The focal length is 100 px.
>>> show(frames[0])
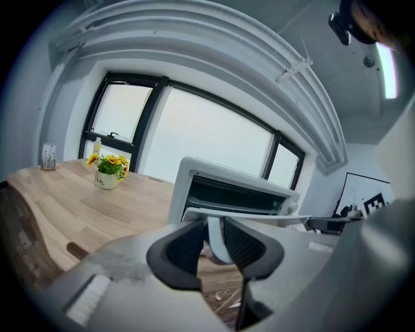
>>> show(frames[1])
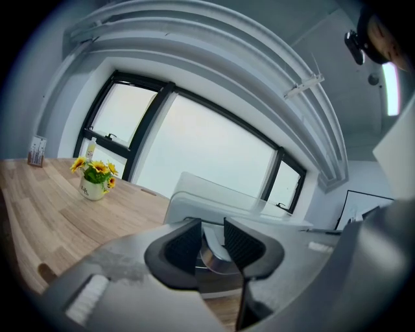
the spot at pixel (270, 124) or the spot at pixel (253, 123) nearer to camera spot at pixel (270, 124)
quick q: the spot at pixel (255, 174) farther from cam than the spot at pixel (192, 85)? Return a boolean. True
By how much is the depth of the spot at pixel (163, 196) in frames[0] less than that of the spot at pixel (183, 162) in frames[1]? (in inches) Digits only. 20.2
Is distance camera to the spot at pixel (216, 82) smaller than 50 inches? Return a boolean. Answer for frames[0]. True
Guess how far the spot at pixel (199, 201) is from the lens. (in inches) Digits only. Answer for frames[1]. 4.2
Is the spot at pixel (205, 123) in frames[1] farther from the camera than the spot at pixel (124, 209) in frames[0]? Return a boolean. True
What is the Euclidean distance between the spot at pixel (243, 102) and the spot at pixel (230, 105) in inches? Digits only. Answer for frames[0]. 7.0
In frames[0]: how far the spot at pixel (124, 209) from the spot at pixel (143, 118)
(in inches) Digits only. 38.0
